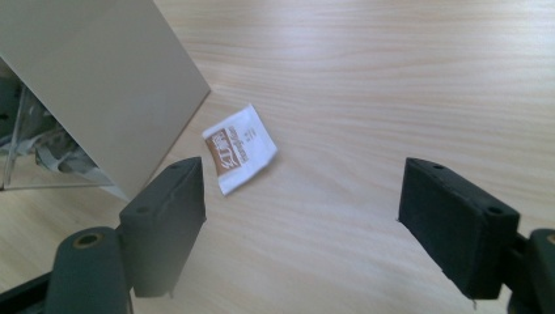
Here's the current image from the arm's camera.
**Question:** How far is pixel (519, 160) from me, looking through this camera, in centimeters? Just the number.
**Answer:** 15.9

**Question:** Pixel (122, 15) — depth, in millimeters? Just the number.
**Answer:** 188

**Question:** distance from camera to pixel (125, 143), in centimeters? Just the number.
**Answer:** 20.9

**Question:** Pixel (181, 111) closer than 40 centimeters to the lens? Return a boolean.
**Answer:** True

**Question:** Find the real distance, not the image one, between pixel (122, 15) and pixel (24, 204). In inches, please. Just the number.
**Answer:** 8.4

